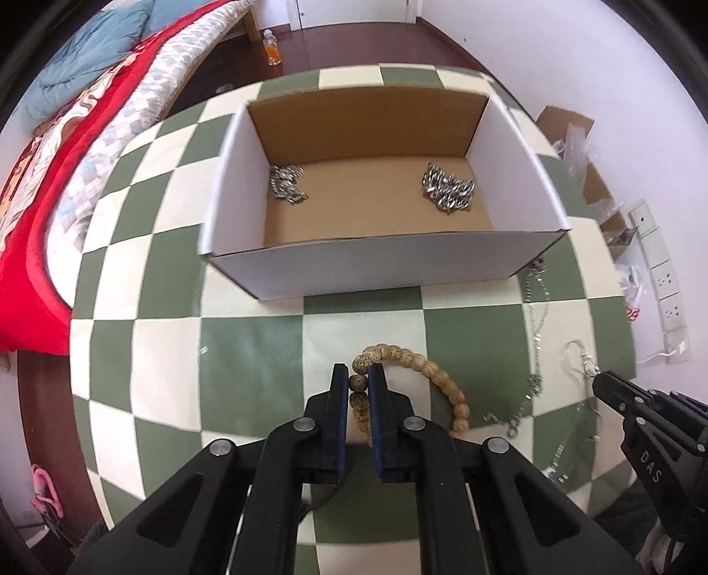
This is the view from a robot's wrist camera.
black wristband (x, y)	Not in view.
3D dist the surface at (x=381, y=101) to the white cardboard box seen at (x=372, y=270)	4.7 in.
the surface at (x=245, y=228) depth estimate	5.8 in.
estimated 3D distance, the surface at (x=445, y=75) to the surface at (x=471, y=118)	7.0 in.
